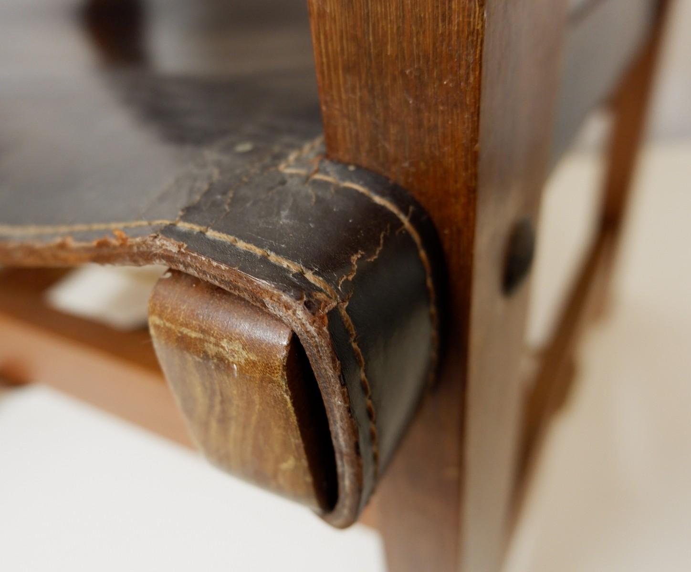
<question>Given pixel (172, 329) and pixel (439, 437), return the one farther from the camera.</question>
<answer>pixel (439, 437)</answer>
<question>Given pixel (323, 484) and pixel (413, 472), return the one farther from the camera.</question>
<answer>pixel (413, 472)</answer>
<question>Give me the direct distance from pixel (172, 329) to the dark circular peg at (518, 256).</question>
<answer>6.8 cm</answer>
